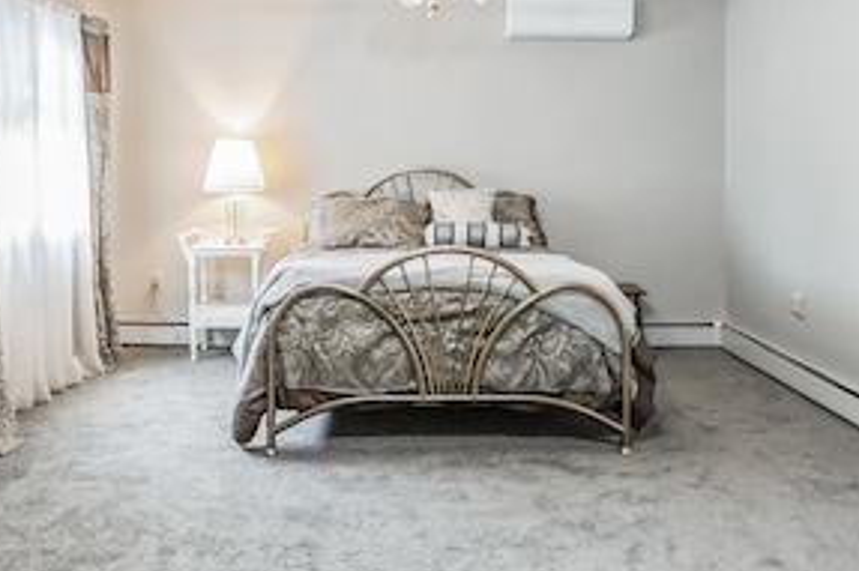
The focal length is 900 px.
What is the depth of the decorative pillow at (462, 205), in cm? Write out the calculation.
Edge pixels: (429, 205), (494, 205)
Physical span ≈ 37.5 cm
Span in pixels = 494 - 429 = 65 px
Depth = focal length * physical span / span in pixels = 900 * 37.5 / 65 = 519.2 cm
